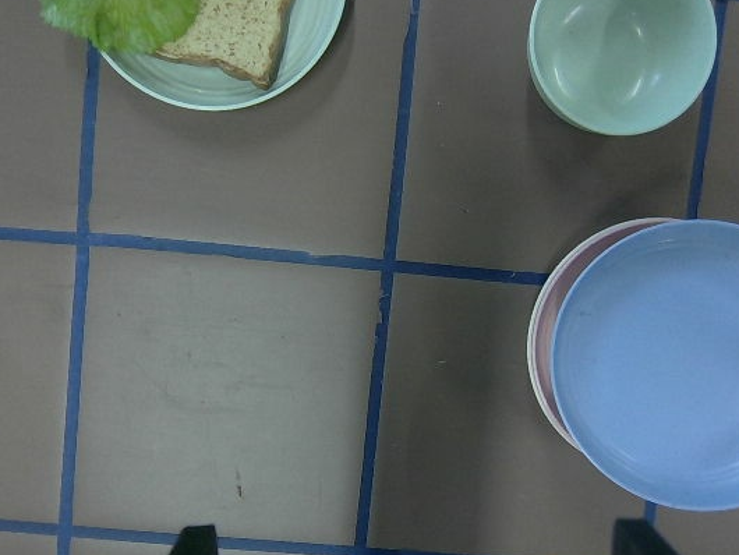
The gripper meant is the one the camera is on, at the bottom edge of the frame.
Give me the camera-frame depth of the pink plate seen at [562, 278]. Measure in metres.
0.494 m
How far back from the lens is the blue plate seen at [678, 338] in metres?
0.481 m
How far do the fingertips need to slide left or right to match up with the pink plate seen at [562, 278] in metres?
0.139 m right
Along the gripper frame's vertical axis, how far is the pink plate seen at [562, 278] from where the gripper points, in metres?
0.040 m up
